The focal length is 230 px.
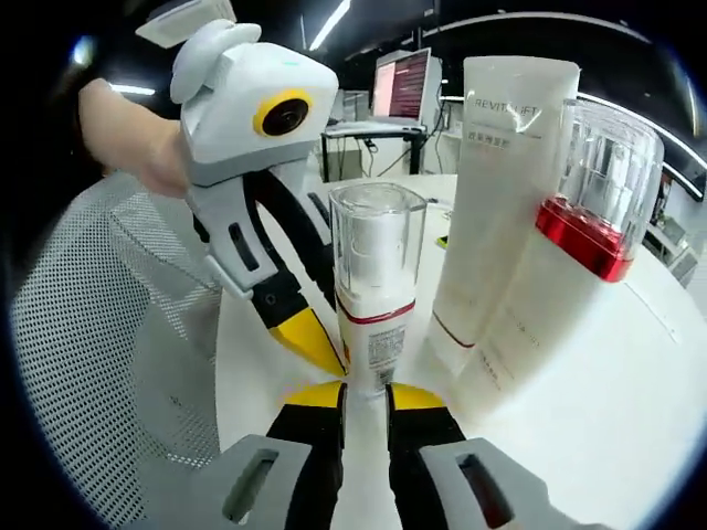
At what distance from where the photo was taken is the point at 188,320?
0.176m

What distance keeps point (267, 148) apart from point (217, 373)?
15.9cm

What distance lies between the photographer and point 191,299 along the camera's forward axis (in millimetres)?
193

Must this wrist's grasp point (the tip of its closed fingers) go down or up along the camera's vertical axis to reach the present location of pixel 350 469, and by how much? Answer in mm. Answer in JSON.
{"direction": "down", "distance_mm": 54}

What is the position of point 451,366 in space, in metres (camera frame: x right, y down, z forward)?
(0.058, 0.064, 0.147)

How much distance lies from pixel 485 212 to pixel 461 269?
3.4 cm

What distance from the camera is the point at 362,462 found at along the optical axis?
0.329 ft

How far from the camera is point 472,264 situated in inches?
4.19

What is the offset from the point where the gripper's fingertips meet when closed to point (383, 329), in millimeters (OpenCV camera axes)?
(-5, -34, -37)

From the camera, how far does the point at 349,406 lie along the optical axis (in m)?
0.130

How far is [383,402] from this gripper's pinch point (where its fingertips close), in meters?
0.026

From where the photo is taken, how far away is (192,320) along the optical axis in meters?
0.181

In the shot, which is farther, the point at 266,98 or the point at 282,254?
the point at 282,254

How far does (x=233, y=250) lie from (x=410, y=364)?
134 mm

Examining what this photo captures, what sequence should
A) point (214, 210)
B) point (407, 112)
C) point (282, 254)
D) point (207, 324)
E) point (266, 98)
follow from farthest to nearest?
point (407, 112)
point (282, 254)
point (207, 324)
point (214, 210)
point (266, 98)

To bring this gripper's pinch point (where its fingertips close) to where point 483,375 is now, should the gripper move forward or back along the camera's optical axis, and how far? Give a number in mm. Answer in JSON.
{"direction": "back", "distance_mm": 30}

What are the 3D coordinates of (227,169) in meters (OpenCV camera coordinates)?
(-0.070, -0.052, 0.091)

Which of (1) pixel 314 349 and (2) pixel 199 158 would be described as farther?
(1) pixel 314 349

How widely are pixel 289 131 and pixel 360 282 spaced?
0.081 metres

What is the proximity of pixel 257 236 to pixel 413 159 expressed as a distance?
0.759 m

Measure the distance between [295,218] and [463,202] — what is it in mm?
97

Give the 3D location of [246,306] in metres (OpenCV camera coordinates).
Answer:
(-0.115, 0.030, 0.197)

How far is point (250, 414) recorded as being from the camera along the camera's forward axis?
0.118 metres

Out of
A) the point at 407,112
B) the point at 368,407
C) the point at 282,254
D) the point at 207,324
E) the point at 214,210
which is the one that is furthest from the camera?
the point at 407,112

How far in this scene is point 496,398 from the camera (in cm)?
8.9

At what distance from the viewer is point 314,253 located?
0.140 m
